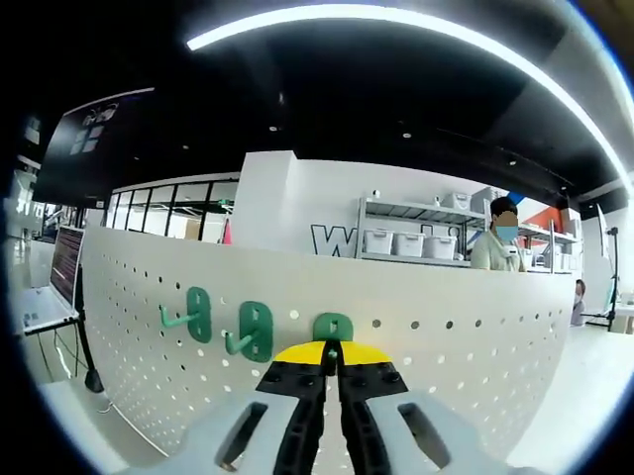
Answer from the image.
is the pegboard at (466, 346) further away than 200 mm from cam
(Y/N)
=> N
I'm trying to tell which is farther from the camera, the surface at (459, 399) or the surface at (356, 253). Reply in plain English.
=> Of the surface at (459, 399) and the surface at (356, 253), the one with the larger depth is the surface at (356, 253).
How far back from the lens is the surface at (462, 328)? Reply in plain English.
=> The distance from the camera to the surface at (462, 328) is 113 mm.
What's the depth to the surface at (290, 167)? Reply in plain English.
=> The estimated depth of the surface at (290, 167) from the camera is 2648 mm.
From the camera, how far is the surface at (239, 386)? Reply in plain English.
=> From the viewpoint of this photo, the surface at (239, 386) is 122 mm away.
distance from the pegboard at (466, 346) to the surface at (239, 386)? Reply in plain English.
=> Between the pegboard at (466, 346) and the surface at (239, 386), the distance is 170 mm.
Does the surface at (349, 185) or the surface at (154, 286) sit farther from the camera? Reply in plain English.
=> Looking at the surface at (349, 185) and the surface at (154, 286), the one further back is the surface at (349, 185).
